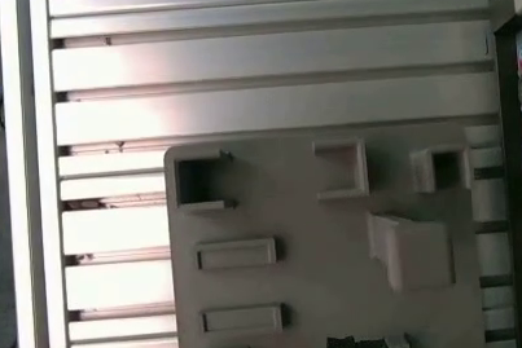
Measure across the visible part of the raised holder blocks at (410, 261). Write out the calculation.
Physical span ≈ 3.1 cm
Edge pixels: (407, 219), (413, 289)
Span in the image = √((413 − 407)² + (289 − 219)²) = 70 px
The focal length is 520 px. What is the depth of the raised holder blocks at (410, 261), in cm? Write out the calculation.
Distance from the camera = focal length × physical span ÷ span in the image = 520 × 3.1 ÷ 70 = 23.0 cm
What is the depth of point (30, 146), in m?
0.372
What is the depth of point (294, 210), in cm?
36.6
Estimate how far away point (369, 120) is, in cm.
37.6
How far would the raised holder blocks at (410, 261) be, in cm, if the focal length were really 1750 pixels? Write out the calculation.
Distance from the camera = focal length × physical span ÷ span in the image = 1750 × 3.1 ÷ 70 = 77.5 cm
